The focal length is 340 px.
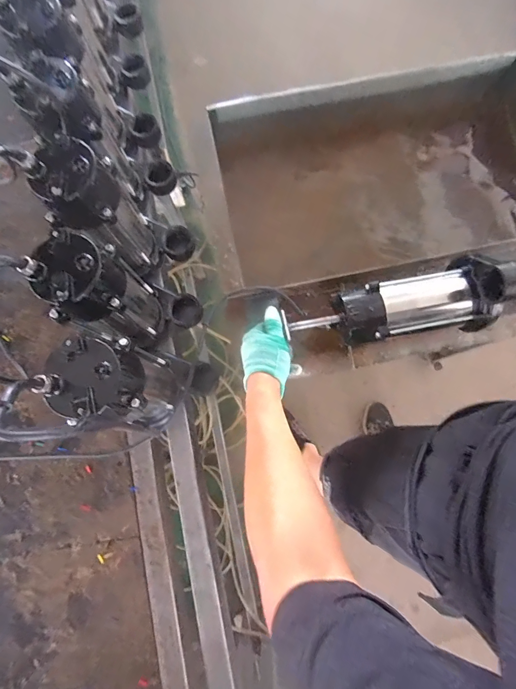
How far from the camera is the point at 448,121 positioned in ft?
2.515

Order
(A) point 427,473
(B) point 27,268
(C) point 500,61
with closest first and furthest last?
(B) point 27,268 < (A) point 427,473 < (C) point 500,61

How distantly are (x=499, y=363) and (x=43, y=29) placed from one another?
1.538 meters

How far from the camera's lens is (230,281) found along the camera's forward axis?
62.6cm

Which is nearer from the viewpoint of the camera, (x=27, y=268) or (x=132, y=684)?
(x=27, y=268)

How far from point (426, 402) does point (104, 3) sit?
1.419 metres

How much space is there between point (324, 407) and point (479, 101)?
1.011 metres

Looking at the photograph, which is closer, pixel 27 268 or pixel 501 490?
pixel 501 490

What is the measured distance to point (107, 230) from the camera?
488 millimetres

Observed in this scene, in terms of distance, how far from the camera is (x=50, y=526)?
1.770 feet

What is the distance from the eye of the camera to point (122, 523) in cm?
54.0

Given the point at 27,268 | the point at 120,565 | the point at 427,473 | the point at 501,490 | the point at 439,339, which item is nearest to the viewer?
the point at 501,490

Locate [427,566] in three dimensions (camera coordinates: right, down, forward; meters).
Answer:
(0.211, 0.277, 0.426)

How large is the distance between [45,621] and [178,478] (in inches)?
11.12

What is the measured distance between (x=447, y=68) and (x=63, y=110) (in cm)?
75.8

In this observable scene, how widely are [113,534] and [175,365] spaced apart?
0.280 metres

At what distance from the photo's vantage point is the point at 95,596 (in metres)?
0.515

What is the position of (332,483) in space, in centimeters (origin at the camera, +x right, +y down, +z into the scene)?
(16.7, 30.9, 76.2)

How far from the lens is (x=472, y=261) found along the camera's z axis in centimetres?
51.8

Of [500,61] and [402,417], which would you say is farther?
[402,417]

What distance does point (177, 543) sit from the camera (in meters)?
0.549

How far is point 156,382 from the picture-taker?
1.599 ft

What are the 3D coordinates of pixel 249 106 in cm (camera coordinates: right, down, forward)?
(-1.7, -48.8, 70.1)
